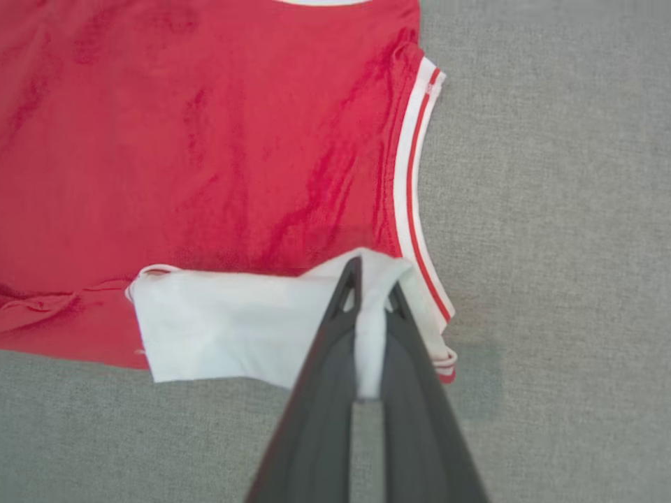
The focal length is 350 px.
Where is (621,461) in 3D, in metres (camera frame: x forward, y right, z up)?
(0.179, 0.167, -0.124)

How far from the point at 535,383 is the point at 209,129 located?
9.72 inches

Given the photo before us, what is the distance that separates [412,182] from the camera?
0.198 meters

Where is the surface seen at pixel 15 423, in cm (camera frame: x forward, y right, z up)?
(23.2, -20.8, -11.2)

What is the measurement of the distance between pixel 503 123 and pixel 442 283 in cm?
10.4

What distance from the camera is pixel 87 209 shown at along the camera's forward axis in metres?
0.224

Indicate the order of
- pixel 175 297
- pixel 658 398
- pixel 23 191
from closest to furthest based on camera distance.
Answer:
1. pixel 175 297
2. pixel 658 398
3. pixel 23 191

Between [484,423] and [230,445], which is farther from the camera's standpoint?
[230,445]

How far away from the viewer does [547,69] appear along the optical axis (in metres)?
0.197

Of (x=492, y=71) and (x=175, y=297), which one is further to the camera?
(x=492, y=71)

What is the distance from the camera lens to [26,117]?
240 millimetres

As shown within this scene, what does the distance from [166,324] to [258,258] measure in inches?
2.67

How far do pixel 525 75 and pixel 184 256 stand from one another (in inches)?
9.29

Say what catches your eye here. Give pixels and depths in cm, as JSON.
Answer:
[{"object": "red cloth", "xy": [170, 140], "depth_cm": 22.1}]

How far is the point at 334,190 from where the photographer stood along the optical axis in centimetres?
20.3

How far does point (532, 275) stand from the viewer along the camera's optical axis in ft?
0.615

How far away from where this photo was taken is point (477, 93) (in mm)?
200

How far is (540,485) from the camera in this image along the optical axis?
18.5 centimetres
